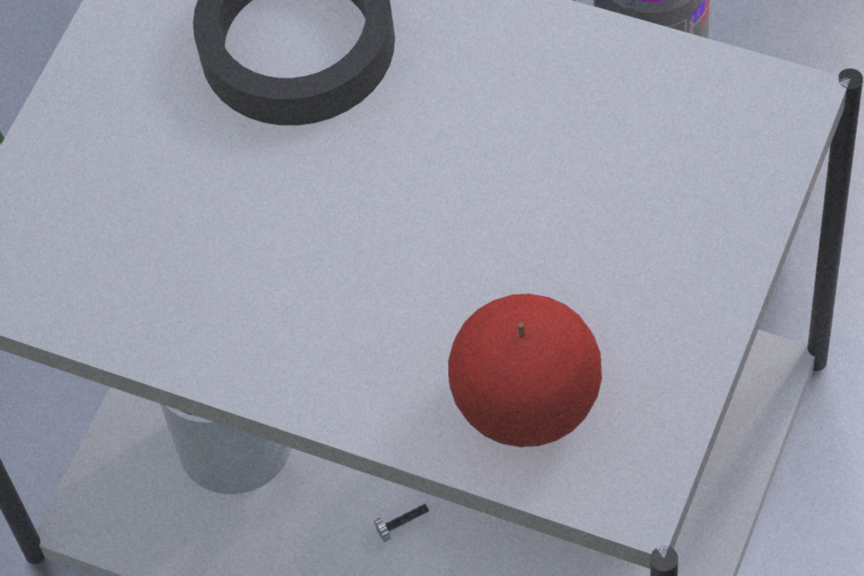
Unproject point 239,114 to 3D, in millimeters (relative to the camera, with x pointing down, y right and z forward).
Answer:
(-89, -98, 1306)

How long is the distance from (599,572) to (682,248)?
0.955ft

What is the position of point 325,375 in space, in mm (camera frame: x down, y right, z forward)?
(42, -51, 1227)

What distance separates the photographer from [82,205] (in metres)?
1.29

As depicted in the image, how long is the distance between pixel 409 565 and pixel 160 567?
0.480ft

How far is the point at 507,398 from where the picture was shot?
1.15 meters

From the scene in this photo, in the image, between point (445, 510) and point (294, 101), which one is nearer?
point (294, 101)

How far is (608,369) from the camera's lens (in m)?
1.22

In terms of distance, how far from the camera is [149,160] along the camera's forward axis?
51.04 inches

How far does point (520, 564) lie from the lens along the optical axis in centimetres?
147.9

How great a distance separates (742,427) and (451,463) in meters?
0.36

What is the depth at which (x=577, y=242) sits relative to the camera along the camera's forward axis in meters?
1.25

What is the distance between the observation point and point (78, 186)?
129.2 centimetres

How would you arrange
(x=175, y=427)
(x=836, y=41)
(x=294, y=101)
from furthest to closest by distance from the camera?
(x=836, y=41) > (x=175, y=427) > (x=294, y=101)

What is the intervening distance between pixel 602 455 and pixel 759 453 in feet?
1.08

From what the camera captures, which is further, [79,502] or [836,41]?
[836,41]

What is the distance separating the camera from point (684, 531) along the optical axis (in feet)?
4.86
